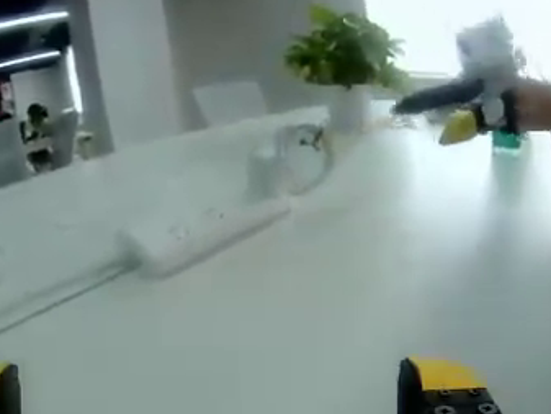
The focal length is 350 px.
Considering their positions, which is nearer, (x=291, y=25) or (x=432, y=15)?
(x=432, y=15)

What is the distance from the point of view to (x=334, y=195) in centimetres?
42.2

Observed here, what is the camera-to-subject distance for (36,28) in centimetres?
302.7

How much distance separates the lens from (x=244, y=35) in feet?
9.124

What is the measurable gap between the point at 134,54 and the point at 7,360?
2.845m

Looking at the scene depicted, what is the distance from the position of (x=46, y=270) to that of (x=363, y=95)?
2.961 feet

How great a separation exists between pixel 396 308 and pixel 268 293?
94 mm

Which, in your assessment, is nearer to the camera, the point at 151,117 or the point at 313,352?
the point at 313,352

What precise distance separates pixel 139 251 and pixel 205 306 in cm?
10.1

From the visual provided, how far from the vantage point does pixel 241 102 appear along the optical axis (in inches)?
62.65

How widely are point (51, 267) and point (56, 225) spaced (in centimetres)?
11.7

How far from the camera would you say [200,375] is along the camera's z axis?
7.02 inches

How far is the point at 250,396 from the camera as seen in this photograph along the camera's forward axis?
165 millimetres

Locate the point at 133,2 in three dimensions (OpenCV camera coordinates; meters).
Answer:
(-1.096, -1.715, 2.338)

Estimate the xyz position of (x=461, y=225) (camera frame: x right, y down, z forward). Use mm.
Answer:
(203, 19, 334)

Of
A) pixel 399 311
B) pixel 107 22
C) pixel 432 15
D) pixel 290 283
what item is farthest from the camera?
pixel 107 22

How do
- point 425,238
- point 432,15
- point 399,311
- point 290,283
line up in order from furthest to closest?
1. point 432,15
2. point 425,238
3. point 290,283
4. point 399,311

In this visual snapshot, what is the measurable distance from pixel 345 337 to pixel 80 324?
183 mm

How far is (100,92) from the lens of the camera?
2.381 m

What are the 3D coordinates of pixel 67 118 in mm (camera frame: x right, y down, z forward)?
(-1490, -657, 2143)

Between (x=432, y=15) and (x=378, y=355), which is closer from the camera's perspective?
(x=378, y=355)

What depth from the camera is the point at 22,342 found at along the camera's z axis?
0.184 m

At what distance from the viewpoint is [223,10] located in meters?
2.818
